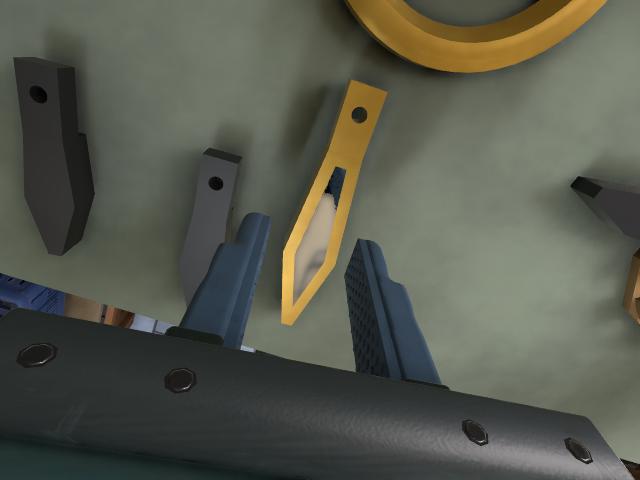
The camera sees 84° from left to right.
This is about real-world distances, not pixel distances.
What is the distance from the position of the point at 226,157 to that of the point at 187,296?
8.1 centimetres

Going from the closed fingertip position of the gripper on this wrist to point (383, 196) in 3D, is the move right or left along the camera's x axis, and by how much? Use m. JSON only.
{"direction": "right", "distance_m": 0.038}

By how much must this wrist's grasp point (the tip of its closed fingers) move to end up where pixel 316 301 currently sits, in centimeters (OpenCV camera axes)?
(0.2, 3.5, 6.8)

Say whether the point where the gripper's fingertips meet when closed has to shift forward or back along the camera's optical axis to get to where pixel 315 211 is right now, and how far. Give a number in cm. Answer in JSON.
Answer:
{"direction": "forward", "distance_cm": 2.0}

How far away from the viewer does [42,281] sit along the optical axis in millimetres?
210

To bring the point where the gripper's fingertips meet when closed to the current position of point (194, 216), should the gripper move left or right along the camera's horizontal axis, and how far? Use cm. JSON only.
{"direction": "left", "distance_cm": 5.6}

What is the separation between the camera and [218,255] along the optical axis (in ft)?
0.36

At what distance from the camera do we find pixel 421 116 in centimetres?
17.0

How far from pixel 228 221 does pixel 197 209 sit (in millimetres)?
17

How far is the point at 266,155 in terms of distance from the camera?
0.18m

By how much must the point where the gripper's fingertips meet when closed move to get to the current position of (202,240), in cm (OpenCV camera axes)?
(-5.4, -0.3, 2.6)

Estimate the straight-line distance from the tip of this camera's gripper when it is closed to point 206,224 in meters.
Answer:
0.06

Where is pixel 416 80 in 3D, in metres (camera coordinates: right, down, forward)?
(0.044, -0.073, 0.163)

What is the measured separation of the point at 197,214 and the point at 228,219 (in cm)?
1.5

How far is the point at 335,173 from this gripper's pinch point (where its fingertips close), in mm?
37

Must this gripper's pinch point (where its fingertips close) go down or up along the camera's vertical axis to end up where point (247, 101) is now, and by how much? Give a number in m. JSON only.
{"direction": "up", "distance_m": 0.067}

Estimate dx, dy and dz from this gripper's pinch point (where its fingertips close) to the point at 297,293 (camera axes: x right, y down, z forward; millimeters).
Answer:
(-8, 26, 42)

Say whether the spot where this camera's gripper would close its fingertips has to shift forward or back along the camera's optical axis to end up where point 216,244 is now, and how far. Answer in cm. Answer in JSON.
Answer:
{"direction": "forward", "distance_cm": 2.7}

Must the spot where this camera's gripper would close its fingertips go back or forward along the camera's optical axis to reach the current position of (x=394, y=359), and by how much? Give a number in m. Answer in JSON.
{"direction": "back", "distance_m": 0.061}

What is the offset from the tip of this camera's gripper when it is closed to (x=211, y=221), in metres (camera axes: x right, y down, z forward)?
(-0.048, -0.012, 0.021)
